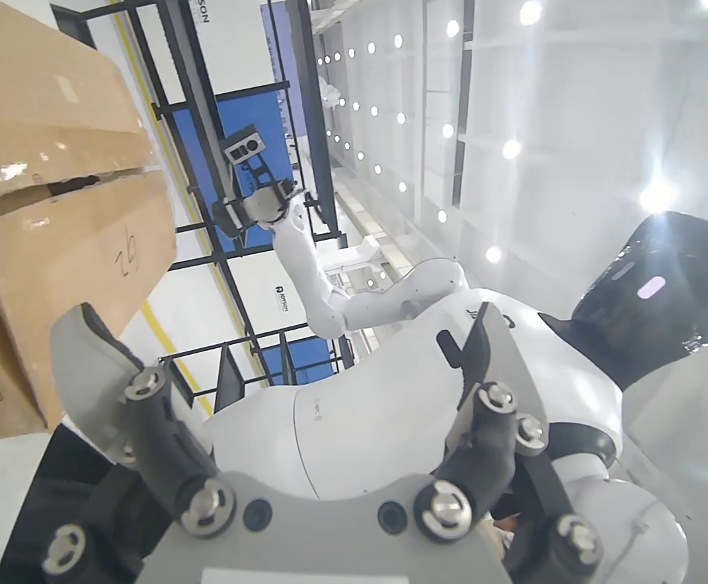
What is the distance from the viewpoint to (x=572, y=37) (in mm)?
3820

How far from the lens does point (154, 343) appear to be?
173.8cm

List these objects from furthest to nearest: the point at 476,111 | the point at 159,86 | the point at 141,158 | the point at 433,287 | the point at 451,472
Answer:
the point at 476,111, the point at 159,86, the point at 433,287, the point at 141,158, the point at 451,472

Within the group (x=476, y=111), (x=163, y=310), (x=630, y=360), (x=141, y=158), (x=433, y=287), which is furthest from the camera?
(x=476, y=111)

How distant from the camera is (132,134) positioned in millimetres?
310

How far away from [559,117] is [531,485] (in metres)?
5.536

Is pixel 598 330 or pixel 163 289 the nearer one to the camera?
pixel 598 330

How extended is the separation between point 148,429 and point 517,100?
586.0cm

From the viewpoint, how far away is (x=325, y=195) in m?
1.105

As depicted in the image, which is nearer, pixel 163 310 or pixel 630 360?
pixel 630 360

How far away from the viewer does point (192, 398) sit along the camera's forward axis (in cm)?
193.0

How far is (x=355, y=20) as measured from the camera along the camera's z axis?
6.006 meters

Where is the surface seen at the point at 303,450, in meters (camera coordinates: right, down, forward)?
(-0.075, 0.236, 0.463)

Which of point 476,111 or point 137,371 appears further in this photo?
point 476,111

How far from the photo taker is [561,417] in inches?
14.81

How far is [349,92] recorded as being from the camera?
6.667 meters

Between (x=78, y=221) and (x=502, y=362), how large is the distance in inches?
10.10

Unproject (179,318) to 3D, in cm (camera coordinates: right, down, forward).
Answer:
(-123.7, 19.0, 213.4)

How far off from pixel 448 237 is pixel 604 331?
617.0cm

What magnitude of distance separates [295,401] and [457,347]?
274mm

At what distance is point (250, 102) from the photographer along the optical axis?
8.379ft

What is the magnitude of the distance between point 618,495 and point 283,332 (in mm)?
1622

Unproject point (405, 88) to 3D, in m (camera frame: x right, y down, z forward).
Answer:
(0.952, -3.732, 5.809)
